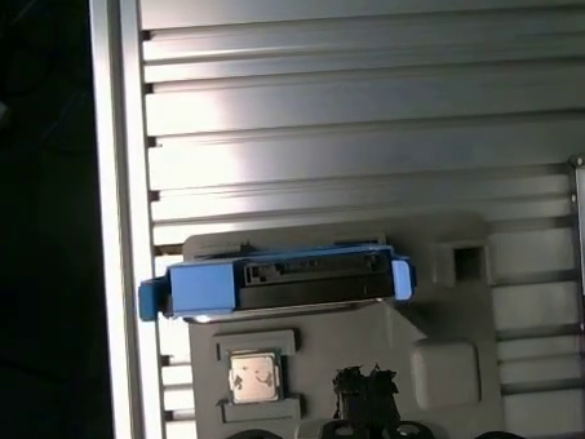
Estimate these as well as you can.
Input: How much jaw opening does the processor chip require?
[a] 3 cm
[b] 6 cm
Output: a
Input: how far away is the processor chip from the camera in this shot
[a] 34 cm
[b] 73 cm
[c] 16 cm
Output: a
